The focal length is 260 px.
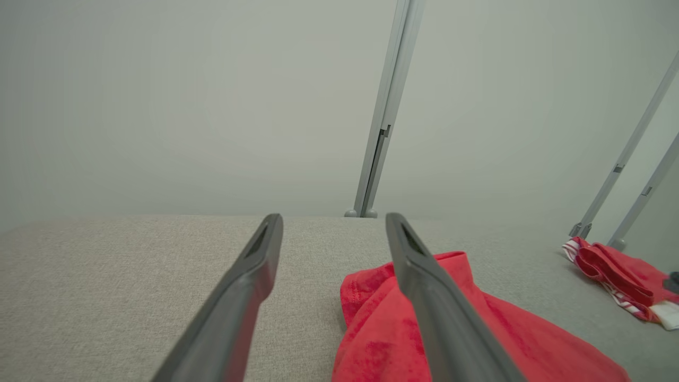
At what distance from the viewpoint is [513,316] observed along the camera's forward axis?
24.9cm

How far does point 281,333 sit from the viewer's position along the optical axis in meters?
0.23

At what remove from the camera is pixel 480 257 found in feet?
1.31

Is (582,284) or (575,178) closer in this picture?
(582,284)

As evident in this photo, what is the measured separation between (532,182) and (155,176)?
1.16m

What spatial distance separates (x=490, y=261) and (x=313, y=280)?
0.28 metres

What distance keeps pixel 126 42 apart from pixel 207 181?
31.1 centimetres

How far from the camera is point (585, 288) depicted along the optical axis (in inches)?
14.54

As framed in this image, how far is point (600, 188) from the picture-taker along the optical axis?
1.01m

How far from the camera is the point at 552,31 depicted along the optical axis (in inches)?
26.84

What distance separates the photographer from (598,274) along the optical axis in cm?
37.5

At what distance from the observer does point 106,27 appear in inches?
18.02

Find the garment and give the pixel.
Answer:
[372,319]

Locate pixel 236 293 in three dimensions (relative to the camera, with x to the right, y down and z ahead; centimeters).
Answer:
(-2.7, 2.4, 6.9)

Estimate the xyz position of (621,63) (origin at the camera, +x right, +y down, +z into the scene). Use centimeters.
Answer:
(89.8, -44.7, 77.2)

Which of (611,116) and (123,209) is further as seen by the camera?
(611,116)

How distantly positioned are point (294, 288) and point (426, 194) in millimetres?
655

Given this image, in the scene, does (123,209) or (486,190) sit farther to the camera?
(486,190)
